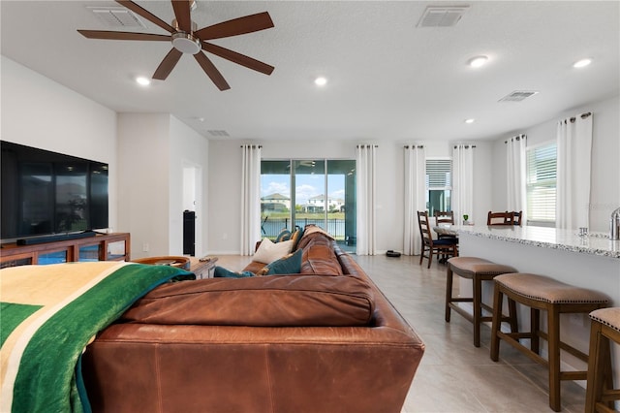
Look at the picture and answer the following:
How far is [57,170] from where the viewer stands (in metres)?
3.08

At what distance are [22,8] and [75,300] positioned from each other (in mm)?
2751

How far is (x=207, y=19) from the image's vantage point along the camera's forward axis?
2.22 metres

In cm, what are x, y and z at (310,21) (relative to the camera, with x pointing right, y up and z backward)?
(0, 151, -220)

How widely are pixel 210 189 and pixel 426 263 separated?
15.8 feet

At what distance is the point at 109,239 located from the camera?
11.7 ft

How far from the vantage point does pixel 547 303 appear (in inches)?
57.8

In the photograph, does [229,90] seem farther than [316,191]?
No

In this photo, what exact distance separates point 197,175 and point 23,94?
9.47 ft

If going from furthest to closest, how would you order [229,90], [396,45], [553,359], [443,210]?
[443,210] > [229,90] > [396,45] > [553,359]

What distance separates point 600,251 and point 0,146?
455 centimetres

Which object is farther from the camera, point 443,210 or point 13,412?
point 443,210

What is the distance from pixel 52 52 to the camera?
2.65 meters

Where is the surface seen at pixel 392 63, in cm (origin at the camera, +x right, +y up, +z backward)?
(87, 150, -282)

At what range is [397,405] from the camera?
26.8 inches

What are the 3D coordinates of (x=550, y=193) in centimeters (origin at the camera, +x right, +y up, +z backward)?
(431, 23, -482)

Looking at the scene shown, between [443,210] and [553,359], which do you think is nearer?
[553,359]

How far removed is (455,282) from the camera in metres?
3.90

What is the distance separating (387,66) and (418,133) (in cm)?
296

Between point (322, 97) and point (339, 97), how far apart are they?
0.24 metres

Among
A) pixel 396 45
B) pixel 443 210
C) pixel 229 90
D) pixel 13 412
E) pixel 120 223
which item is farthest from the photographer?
pixel 443 210

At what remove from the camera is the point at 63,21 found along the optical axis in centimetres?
222

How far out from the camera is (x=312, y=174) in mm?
6227
